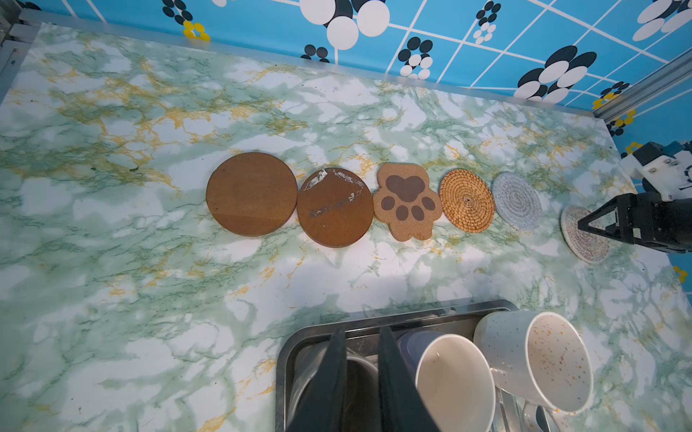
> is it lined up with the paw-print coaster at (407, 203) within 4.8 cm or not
No
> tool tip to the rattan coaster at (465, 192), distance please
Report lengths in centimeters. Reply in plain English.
The rattan coaster at (465, 192) is located 37.5 cm from the end effector's fingertips.
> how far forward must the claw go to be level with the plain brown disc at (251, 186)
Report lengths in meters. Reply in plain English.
Along the tool axis, the plain brown disc at (251, 186) sits beyond the tool tip by 0.232 m.
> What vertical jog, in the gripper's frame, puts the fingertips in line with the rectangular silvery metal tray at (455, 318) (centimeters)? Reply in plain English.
The up/down offset of the rectangular silvery metal tray at (455, 318) from the tool axis, in the gripper's frame, is 20.2 cm down.
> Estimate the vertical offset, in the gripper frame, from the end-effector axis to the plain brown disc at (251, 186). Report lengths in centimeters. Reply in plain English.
The up/down offset of the plain brown disc at (251, 186) from the tool axis, in the tool frame, is 3.9 cm down.
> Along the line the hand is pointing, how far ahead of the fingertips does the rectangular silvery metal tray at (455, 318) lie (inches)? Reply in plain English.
In the gripper's forward direction, the gap from the tips to the rectangular silvery metal tray at (455, 318) measures 6.7 in.
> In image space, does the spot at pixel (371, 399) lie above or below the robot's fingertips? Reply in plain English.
The spot at pixel (371, 399) appears below the robot's fingertips in the image.
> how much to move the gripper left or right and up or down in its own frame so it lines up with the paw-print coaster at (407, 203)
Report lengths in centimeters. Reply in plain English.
The alignment correction needed for the paw-print coaster at (407, 203) in the tool frame is 7.7 cm right and 8.5 cm down.
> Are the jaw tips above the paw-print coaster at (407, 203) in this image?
No.
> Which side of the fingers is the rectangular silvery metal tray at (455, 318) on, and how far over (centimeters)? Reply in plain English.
The off-center distance of the rectangular silvery metal tray at (455, 318) from the gripper centerline is 13.5 cm right.
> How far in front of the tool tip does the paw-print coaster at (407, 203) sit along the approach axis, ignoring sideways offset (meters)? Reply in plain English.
For the fingertips to be even with the paw-print coaster at (407, 203), the arm must advance 0.275 m.
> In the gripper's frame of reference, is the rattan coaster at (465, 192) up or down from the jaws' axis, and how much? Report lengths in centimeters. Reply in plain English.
The TCP, moving up or down in the gripper's own frame to center on the rattan coaster at (465, 192), needs to go 8.8 cm down.
